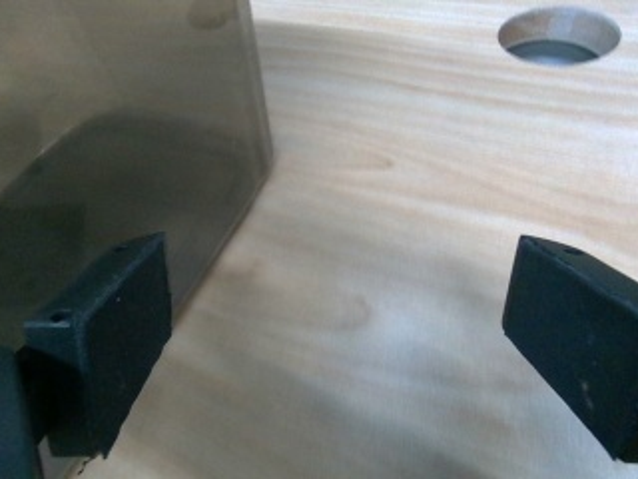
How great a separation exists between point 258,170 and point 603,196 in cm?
12.1

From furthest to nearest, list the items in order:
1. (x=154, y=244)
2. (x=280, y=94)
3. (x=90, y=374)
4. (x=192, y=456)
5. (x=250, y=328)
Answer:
(x=280, y=94), (x=250, y=328), (x=192, y=456), (x=154, y=244), (x=90, y=374)

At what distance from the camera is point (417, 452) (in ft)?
0.36

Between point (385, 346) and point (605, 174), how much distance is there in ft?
0.33

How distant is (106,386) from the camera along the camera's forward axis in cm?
6.7

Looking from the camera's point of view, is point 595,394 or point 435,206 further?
point 435,206

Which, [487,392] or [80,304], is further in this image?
[487,392]

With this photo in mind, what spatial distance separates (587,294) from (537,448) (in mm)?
53

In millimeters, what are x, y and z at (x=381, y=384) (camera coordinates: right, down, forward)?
(17, 40, 122)

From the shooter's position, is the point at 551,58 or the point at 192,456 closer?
the point at 192,456

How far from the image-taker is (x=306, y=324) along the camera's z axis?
0.14 m

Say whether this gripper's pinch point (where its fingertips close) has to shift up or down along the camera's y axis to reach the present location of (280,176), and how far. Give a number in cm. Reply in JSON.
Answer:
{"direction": "up", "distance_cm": 3.2}

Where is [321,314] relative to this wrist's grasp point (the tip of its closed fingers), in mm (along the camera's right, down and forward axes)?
(-2, 17, 25)

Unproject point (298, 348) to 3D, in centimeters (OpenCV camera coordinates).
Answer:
(-0.7, 3.3, 13.2)

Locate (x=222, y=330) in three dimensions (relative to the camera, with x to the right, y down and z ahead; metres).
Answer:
(-0.031, 0.029, 0.139)

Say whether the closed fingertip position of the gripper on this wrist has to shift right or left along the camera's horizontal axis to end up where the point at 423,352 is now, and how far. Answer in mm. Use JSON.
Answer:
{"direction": "right", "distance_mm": 28}

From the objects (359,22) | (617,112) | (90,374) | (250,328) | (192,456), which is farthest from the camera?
(359,22)

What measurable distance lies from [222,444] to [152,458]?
0.02m

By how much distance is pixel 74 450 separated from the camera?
6.5 centimetres

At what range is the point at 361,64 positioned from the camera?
0.711ft

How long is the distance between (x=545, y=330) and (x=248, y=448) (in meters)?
0.08

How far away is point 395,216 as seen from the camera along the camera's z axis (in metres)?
0.16

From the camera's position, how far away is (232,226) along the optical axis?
0.533 ft

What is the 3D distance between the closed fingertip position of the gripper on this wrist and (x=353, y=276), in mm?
33

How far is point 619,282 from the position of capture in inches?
3.00

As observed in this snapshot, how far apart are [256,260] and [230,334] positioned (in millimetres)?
29

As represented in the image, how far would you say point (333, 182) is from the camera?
171 millimetres
